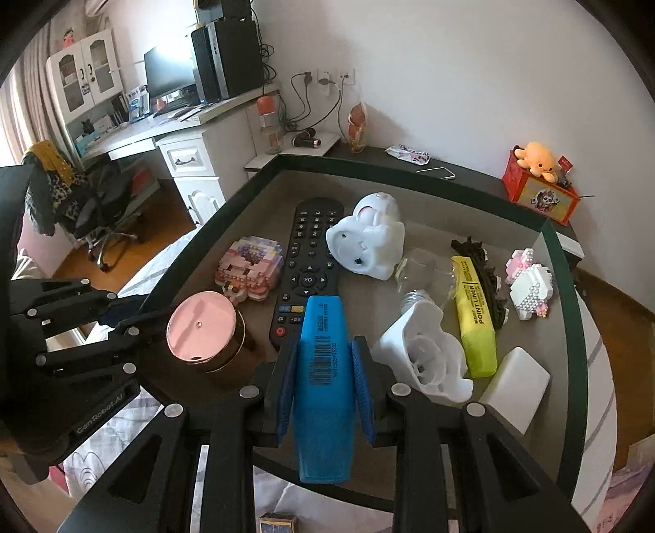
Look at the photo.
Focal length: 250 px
The actual distance between the astronaut toy at column 369, row 238 and the blue highlighter at column 325, row 381 is close to 9.6 cm.
Of the remote control at column 309, row 271 and the astronaut toy at column 369, row 238, the one nearer the lens is the astronaut toy.
From the viewpoint of this photo, the blue highlighter at column 325, row 381 is 9.8 cm away.
The spot at pixel column 277, row 326 is at a depth of 16.4 cm.
The round tin at column 205, row 334 has a depth from the camera of 11.7 cm.
In terms of distance to the camera, between the spot at pixel column 236, row 415 and the spot at pixel column 291, row 134 the larger belongs to the spot at pixel column 291, row 134.
distance from the round tin at column 205, row 334 to the remote control at column 309, row 271 is roughly 9.1 cm
